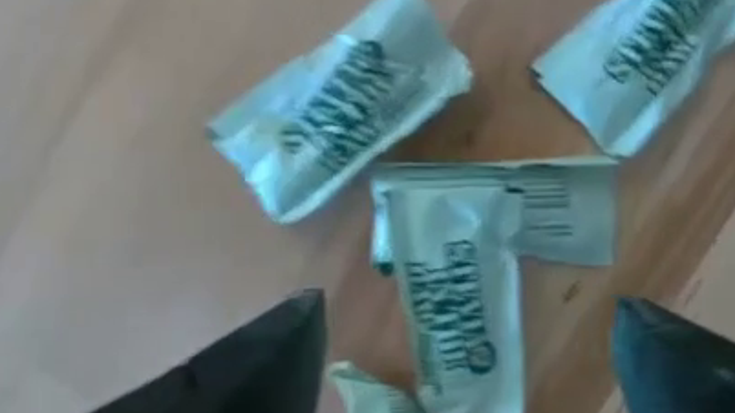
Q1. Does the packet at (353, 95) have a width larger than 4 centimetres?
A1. No.

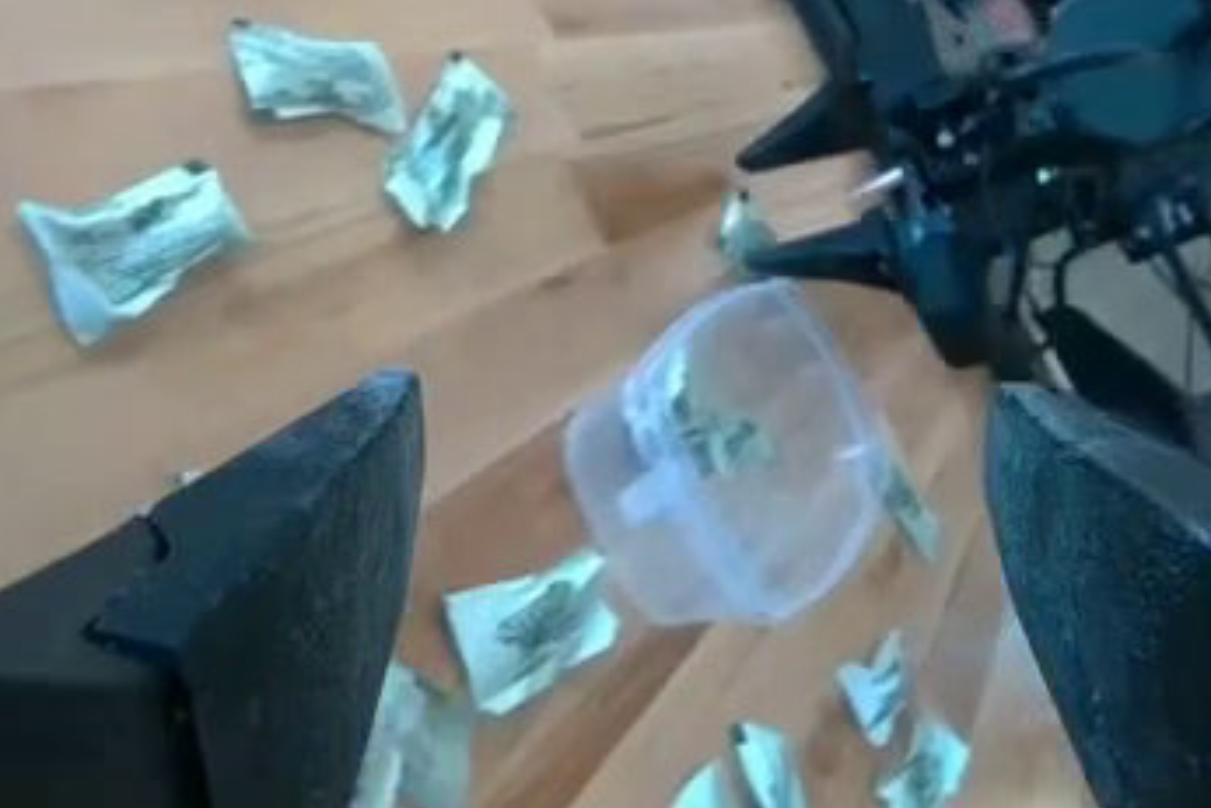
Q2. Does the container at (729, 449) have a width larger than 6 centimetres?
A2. Yes.

